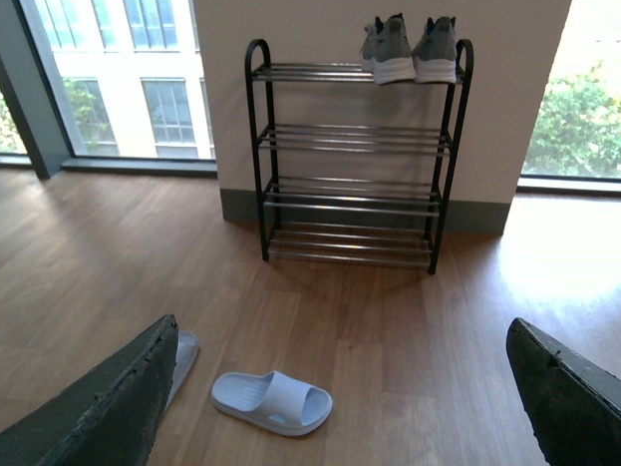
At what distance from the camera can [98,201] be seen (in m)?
1.441

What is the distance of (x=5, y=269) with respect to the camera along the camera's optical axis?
3.587 feet

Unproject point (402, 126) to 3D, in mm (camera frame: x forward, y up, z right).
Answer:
(1098, 294, 253)

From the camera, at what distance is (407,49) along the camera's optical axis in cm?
75.0

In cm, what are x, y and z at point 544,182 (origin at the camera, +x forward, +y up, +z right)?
(146.2, 18.8, 86.7)

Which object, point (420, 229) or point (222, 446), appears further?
point (420, 229)

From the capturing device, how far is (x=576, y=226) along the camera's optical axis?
1.269 m

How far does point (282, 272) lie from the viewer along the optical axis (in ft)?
3.512

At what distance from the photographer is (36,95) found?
1.524m

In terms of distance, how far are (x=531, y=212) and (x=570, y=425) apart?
4.773 ft

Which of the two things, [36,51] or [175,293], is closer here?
[175,293]

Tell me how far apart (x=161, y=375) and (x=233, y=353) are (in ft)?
2.618

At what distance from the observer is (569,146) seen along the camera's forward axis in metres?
1.415

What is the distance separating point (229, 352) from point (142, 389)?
0.809 metres

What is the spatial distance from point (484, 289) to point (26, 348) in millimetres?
1081

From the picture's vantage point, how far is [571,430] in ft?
0.253

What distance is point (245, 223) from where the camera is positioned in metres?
1.301

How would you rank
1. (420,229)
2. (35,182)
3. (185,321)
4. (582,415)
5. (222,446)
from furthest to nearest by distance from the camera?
(35,182) → (420,229) → (185,321) → (222,446) → (582,415)

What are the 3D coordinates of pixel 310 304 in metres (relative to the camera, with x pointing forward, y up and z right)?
(0.968, -0.176, 0.000)

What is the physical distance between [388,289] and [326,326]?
0.206 m

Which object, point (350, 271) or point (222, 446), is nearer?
point (222, 446)

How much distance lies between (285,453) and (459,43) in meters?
0.833

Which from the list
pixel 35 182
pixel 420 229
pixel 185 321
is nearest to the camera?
pixel 185 321
